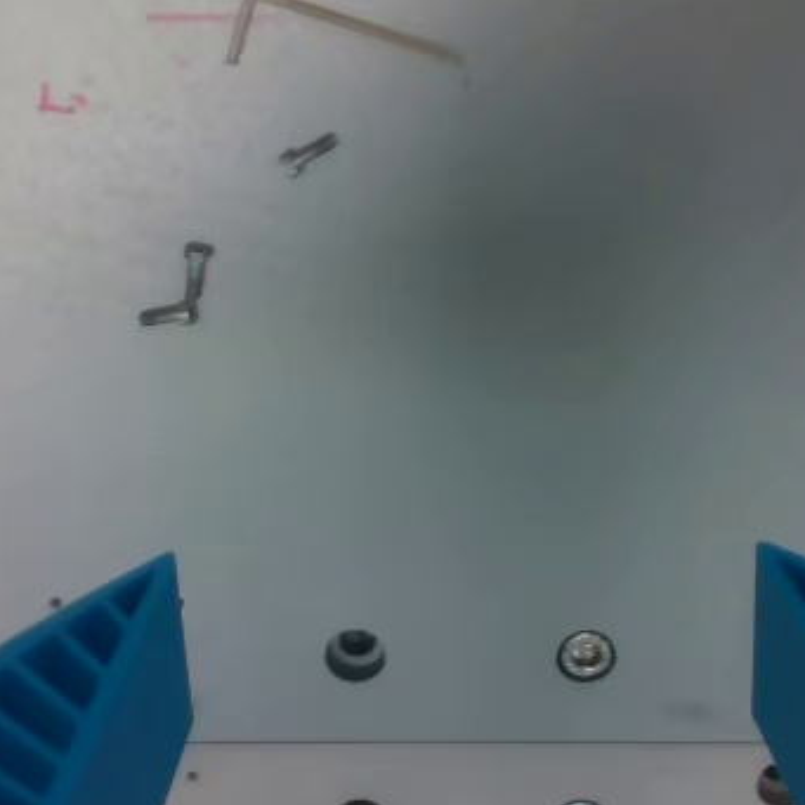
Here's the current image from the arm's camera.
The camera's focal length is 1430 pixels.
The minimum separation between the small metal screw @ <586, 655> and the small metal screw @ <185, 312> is 14.5 centimetres.
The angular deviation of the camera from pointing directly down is 18°.
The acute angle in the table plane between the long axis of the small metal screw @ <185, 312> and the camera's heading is 33°.
